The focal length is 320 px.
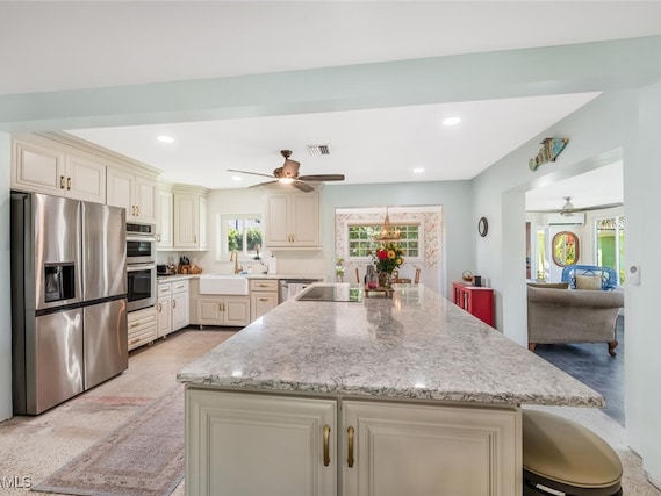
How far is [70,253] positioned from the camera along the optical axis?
255cm

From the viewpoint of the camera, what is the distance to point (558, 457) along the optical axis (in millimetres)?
968

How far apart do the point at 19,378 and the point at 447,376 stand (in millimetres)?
3076

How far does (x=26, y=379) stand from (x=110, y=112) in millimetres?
2076

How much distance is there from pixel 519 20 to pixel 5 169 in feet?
11.2

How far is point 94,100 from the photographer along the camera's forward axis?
201cm

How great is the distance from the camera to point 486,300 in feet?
13.6

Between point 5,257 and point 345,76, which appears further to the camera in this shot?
point 5,257

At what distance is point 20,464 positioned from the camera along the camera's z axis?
6.04 ft

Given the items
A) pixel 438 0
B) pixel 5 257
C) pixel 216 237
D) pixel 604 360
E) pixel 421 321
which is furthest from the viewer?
pixel 216 237

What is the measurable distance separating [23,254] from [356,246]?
5.95 m

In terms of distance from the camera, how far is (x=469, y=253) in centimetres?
503

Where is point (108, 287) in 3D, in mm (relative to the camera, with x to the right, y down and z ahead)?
(-2105, 375, 2960)

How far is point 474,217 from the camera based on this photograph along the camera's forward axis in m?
4.91

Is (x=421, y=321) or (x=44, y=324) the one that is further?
(x=44, y=324)

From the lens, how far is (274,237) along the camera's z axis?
513cm

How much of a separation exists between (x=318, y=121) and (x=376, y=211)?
4.83m

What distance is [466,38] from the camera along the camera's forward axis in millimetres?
1595

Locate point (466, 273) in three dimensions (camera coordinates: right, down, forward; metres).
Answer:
(2.03, 0.38, 4.82)

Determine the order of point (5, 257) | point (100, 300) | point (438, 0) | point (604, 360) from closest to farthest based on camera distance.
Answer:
point (438, 0)
point (5, 257)
point (100, 300)
point (604, 360)

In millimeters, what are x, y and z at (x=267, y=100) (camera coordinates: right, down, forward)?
(-372, -870, 1867)

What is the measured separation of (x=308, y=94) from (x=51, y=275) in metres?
2.44

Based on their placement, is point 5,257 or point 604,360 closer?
point 5,257
